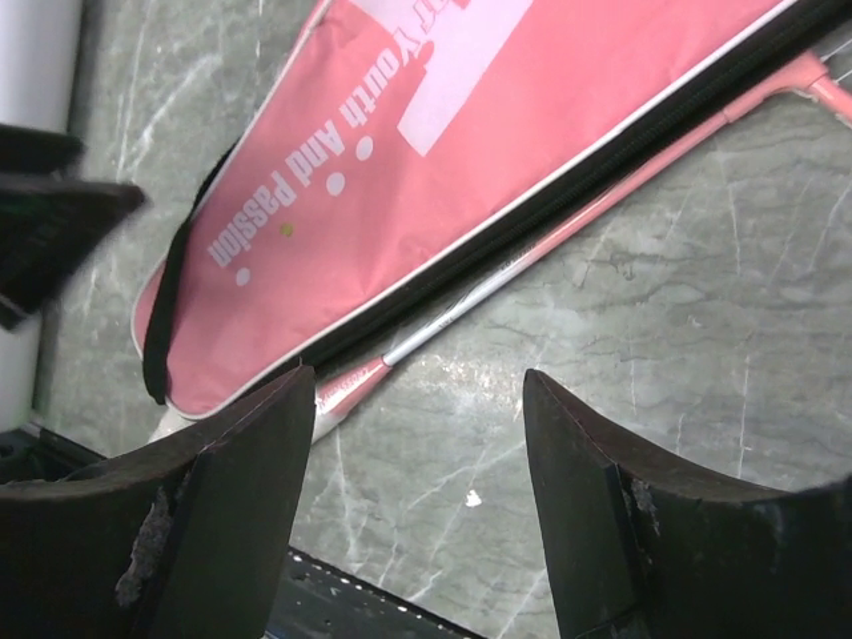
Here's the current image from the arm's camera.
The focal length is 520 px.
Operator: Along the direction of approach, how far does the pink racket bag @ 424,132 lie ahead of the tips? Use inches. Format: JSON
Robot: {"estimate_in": 4.9}
